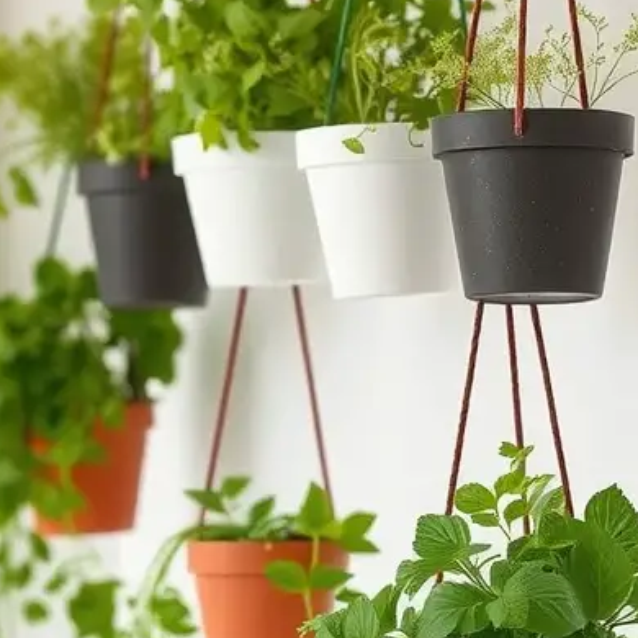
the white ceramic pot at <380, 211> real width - 0.13 metres
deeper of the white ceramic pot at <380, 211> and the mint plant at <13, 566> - The mint plant
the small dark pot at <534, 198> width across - 0.12 metres
